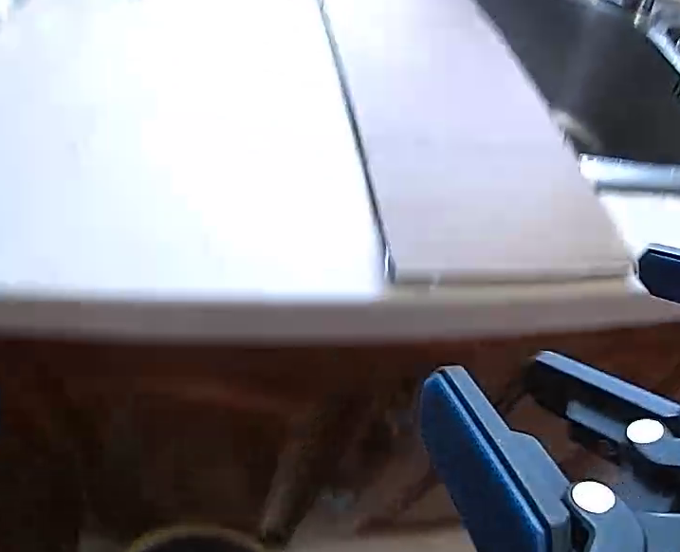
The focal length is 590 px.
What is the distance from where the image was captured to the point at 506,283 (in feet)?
1.028

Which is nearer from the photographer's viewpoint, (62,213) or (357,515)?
(62,213)

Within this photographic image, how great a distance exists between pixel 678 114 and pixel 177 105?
1.896 feet

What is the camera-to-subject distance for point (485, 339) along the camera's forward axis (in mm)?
342

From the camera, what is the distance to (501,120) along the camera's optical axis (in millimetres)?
401

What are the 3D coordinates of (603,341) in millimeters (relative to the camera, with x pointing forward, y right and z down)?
(380, 187, 49)

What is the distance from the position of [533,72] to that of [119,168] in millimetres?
605

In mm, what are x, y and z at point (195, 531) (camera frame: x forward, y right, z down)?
(685, -168, 332)

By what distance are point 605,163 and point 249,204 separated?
0.876ft

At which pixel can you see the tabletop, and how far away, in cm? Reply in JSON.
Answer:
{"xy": [165, 160], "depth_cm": 33.5}

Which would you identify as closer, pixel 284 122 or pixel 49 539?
pixel 284 122

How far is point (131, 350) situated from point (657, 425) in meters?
0.275

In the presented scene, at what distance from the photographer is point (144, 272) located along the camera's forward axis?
0.284m

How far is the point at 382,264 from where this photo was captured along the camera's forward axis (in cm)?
31.3

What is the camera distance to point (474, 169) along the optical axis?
36.2 cm

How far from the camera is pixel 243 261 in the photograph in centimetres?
29.8

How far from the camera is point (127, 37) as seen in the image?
1.365 feet

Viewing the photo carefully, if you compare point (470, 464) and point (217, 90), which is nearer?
point (470, 464)
